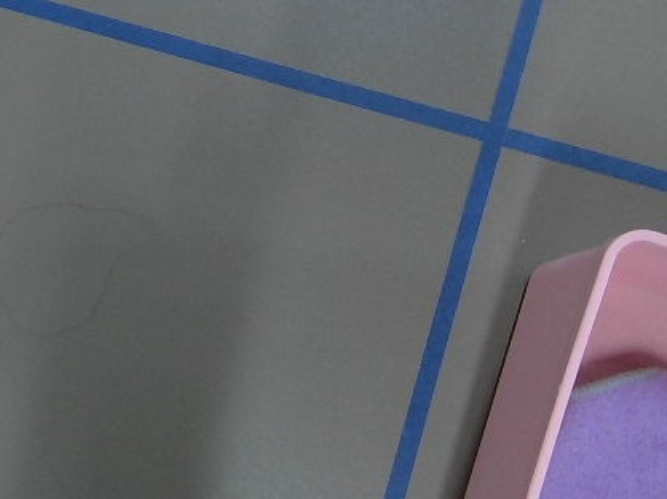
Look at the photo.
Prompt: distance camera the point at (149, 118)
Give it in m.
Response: 0.373

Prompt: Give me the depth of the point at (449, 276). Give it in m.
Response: 0.383

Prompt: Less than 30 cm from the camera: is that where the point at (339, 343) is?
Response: no

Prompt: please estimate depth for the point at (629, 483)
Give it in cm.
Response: 36.2

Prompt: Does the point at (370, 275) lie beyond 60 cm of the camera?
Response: no

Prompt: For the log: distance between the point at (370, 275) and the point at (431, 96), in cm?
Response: 9.7

